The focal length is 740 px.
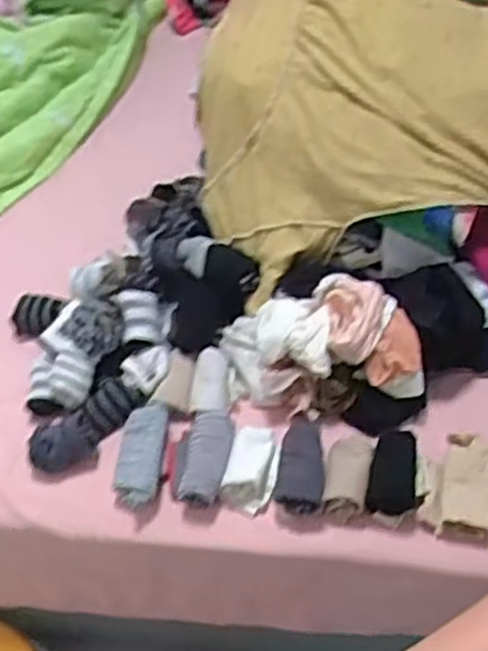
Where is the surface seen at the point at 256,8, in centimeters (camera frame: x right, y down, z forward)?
(1.6, -40.4, 107.6)

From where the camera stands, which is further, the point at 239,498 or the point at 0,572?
the point at 0,572

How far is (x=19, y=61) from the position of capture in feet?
4.808

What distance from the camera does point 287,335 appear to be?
3.125ft

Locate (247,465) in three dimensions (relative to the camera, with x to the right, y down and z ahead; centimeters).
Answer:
(0.4, 17.8, 92.7)

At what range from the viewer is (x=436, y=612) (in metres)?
0.951

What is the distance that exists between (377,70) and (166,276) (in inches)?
14.73

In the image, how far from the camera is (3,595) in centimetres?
115.6

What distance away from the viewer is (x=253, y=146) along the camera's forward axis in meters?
1.032

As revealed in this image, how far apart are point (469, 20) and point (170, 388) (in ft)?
1.908

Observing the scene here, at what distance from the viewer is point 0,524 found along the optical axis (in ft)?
3.123

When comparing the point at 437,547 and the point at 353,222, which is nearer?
the point at 437,547

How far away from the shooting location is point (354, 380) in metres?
0.964

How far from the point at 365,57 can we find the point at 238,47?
0.553 feet

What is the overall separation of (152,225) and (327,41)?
1.268 ft

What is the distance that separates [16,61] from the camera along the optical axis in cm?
146.5

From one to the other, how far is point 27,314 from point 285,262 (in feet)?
1.295

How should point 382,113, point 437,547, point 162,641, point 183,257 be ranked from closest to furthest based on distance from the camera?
point 437,547 → point 382,113 → point 183,257 → point 162,641

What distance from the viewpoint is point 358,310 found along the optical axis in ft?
3.156

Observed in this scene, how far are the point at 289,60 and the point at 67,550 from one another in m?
0.707

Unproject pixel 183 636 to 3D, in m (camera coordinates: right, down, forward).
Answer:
(-0.110, 0.562, 1.268)

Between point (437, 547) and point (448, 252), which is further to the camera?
point (448, 252)

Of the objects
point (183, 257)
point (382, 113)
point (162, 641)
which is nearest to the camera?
point (382, 113)
